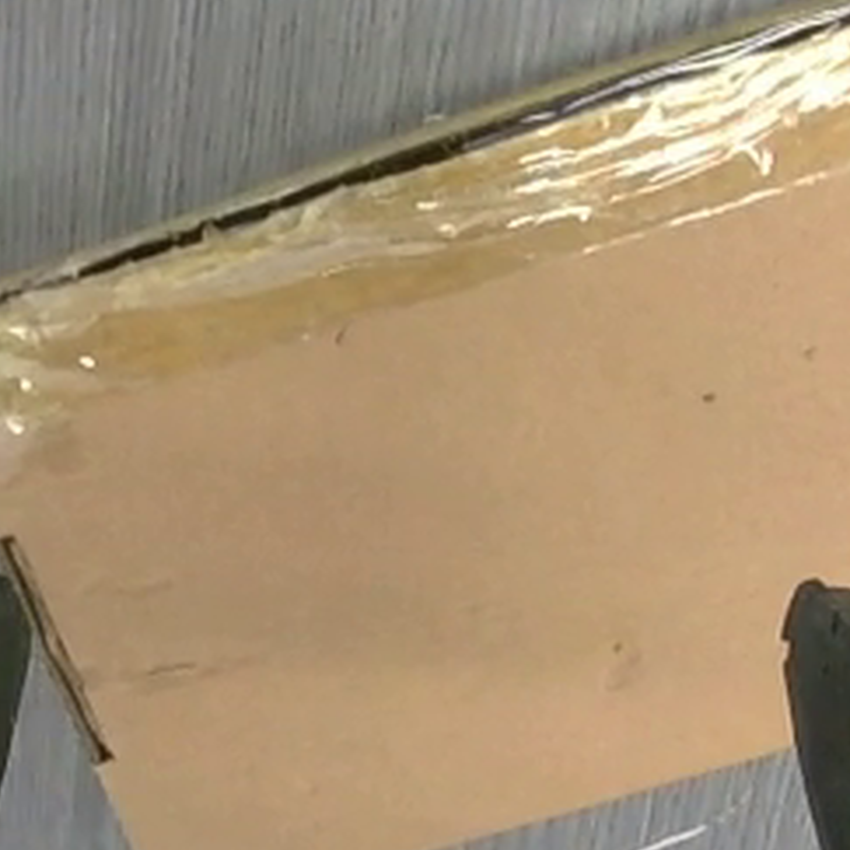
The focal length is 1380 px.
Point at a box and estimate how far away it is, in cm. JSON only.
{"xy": [414, 480], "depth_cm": 24.9}
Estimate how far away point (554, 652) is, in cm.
26.0
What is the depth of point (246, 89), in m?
0.260
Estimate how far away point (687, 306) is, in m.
0.239
